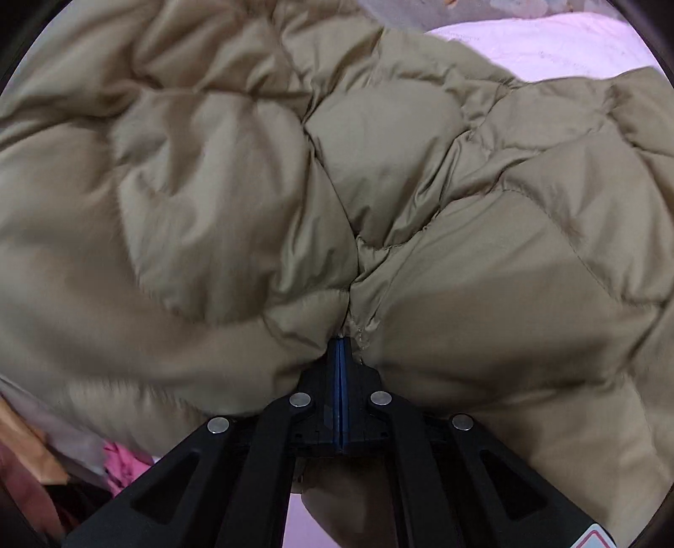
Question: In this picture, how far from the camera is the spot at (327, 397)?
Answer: approximately 7.4 cm

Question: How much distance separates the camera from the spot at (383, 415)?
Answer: approximately 6.4 cm

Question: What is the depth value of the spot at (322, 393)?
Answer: approximately 7.6 cm

